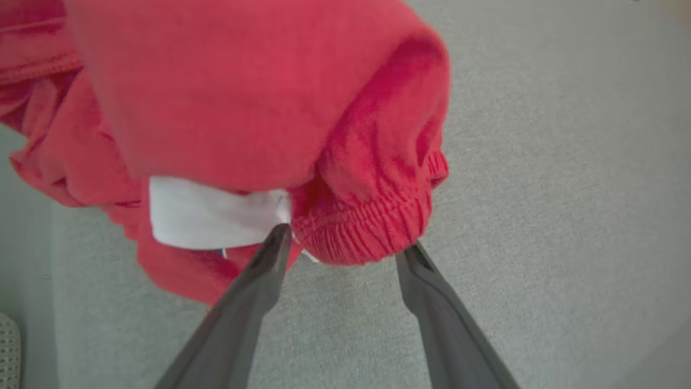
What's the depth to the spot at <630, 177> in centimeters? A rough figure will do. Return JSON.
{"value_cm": 21}

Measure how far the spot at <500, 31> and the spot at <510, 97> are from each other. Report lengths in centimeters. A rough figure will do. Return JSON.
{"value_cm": 8}

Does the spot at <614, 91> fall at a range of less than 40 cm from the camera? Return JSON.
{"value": true}

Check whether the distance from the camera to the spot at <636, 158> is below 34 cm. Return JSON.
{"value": true}

